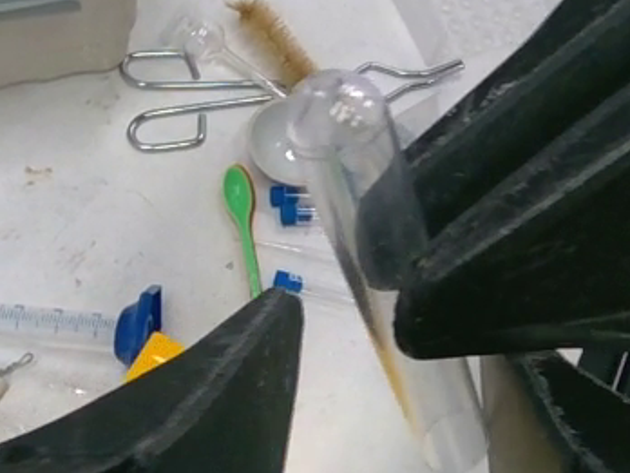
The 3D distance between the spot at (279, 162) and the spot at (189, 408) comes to 42 cm.
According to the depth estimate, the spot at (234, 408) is 10 cm from the camera.
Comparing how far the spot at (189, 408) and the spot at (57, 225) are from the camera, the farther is the spot at (57, 225).
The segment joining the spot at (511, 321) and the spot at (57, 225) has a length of 42 cm.
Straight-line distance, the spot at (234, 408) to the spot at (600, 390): 5 cm.
